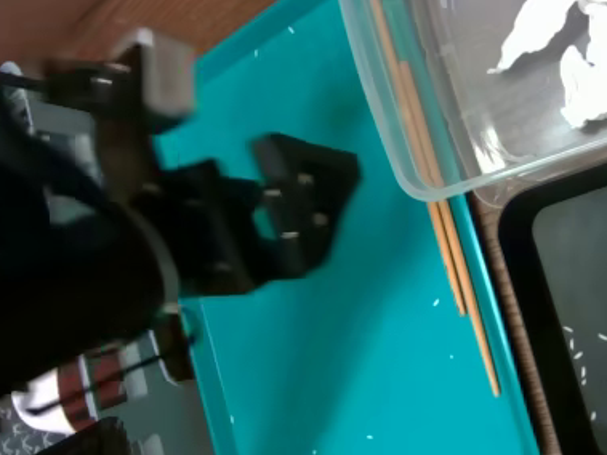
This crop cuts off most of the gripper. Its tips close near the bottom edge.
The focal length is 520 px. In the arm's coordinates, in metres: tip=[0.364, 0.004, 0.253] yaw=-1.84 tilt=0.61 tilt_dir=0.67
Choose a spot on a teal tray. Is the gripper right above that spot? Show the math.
Teal tray: pixel (356, 412)
Going straight down, the gripper lands at: (586, 284)
Error right in the image: about -0.168 m
Error up in the image: about -0.116 m
Image right, in the arm's axes = (cos(yaw), sin(yaw)) = (cos(-1.84), sin(-1.84)) = (-0.266, -0.964)
Image up, in the arm's axes = (-sin(yaw), cos(yaw)) = (0.964, -0.266)
Move = error right * image right + error up * image up = -0.168 * (-0.266, -0.964) + (-0.116) * (0.964, -0.266) = (-0.067, 0.193) m
Target = tip + move = (0.364, 0.004) + (-0.067, 0.193) = (0.297, 0.197) m
Length of the move = sqrt((-0.067)^2 + 0.193^2) = 0.204 m
Lined up (within 0.02 m)? 0.204 >= 0.02, so no
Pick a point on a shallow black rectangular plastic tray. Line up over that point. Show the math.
Shallow black rectangular plastic tray: pixel (577, 258)
Going straight down, the gripper lands at: (586, 284)
Error right in the image: about -0.006 m
Error up in the image: about 0.015 m
Image right, in the arm's axes = (cos(yaw), sin(yaw)) = (cos(-1.84), sin(-1.84)) = (-0.266, -0.964)
Image up, in the arm's axes = (-sin(yaw), cos(yaw)) = (0.964, -0.266)
Move = error right * image right + error up * image up = -0.006 * (-0.266, -0.964) + 0.015 * (0.964, -0.266) = (0.016, 0.002) m
Target = tip + move = (0.364, 0.004) + (0.016, 0.002) = (0.380, 0.006) m
Length of the move = sqrt(0.016^2 + 0.002^2) = 0.016 m
Lined up before the move (within 0.02 m)? 0.016 < 0.02, so yes
